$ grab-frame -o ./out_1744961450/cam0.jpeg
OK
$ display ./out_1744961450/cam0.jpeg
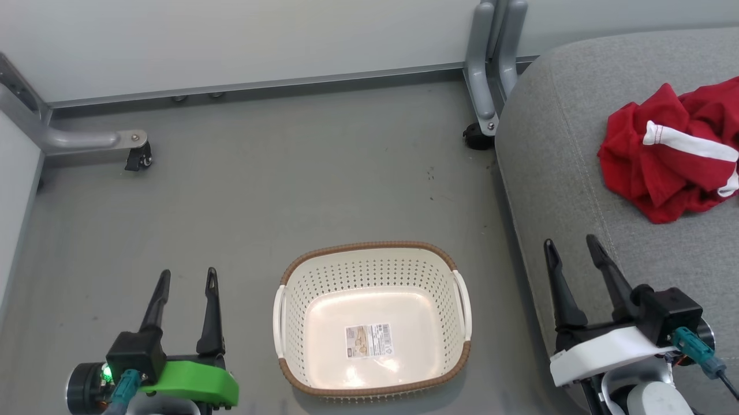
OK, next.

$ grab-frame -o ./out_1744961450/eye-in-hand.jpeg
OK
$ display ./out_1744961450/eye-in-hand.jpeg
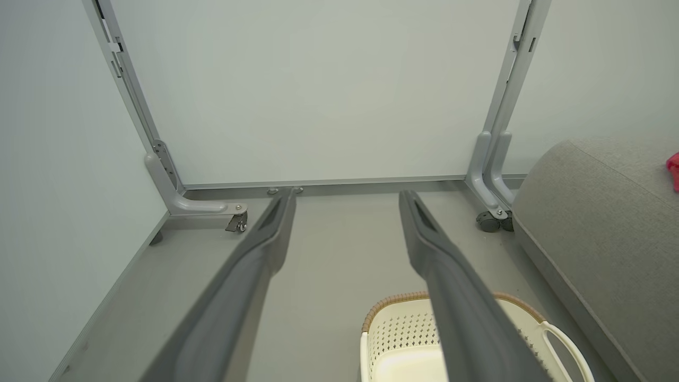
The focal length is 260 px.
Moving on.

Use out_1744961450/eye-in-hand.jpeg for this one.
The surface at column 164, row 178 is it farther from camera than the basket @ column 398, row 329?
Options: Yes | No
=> Yes
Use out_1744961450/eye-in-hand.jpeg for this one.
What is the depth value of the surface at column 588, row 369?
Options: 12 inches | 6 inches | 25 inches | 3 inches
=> 12 inches
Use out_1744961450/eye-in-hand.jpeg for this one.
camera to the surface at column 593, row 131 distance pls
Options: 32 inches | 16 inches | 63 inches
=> 32 inches
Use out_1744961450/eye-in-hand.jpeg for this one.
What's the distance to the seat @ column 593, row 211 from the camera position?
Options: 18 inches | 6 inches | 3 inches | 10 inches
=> 18 inches
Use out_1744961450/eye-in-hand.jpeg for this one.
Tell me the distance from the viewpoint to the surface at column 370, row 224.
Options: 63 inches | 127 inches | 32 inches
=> 32 inches
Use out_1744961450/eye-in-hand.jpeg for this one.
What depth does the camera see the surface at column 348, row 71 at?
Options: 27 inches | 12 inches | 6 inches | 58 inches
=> 27 inches
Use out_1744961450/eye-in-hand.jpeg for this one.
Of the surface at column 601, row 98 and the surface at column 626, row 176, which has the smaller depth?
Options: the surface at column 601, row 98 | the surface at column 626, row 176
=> the surface at column 626, row 176
